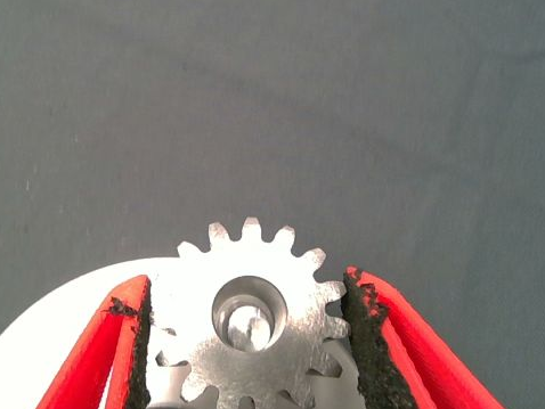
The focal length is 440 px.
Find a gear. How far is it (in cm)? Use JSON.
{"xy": [246, 318], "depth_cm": 9.8}
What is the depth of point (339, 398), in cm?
13.4
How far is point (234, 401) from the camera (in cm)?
8.3
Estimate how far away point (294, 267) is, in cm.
9.0
